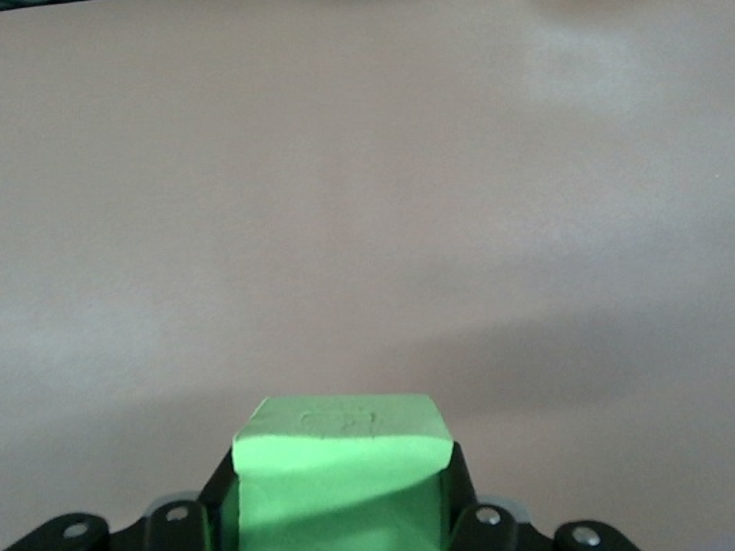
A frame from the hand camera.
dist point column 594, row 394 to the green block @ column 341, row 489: 0.314 metres
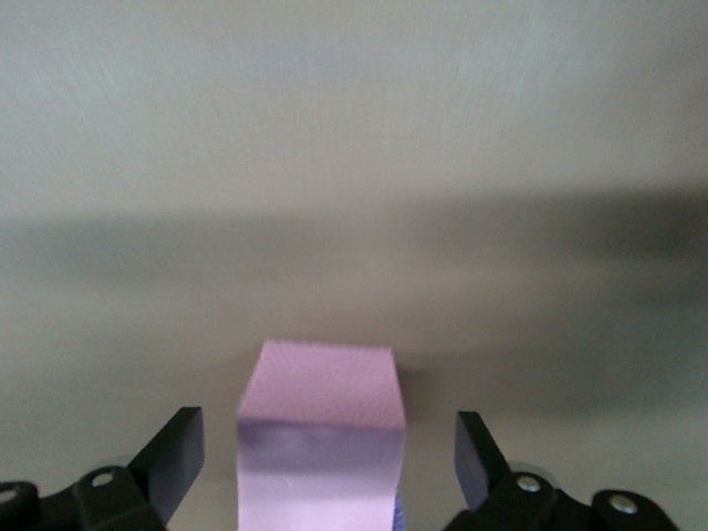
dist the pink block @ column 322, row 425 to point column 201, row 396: 0.091 metres
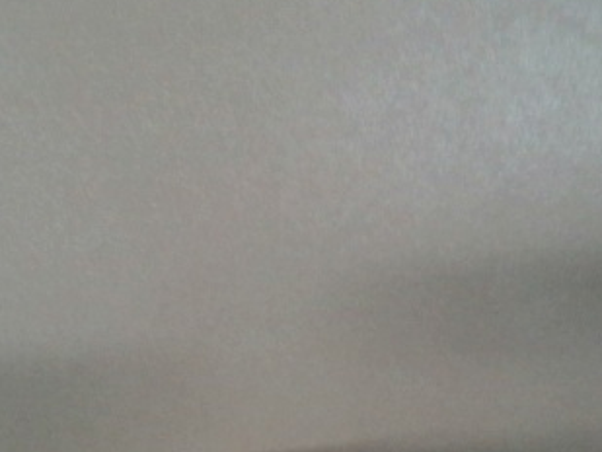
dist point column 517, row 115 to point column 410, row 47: 0.037 metres
